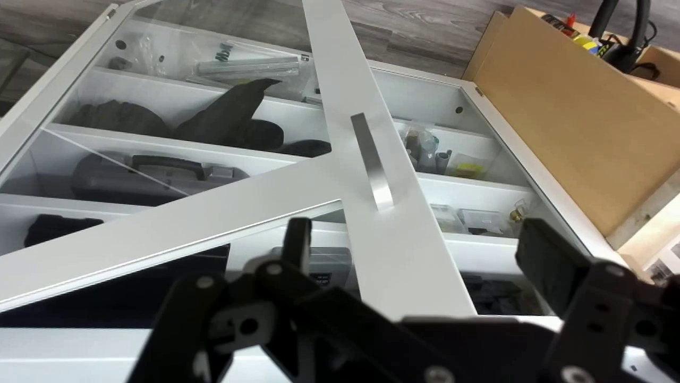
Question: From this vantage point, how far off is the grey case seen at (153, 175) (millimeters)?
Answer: I'd estimate 770 mm.

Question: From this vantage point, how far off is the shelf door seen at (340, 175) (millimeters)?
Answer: I'd estimate 335 mm.

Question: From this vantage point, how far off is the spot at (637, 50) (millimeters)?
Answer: I'd estimate 1345 mm.

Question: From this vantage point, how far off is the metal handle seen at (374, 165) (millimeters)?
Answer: I'd estimate 296 mm.

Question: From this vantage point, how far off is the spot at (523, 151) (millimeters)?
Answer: I'd estimate 1159 mm.

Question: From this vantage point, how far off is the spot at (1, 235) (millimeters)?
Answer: I'd estimate 616 mm.

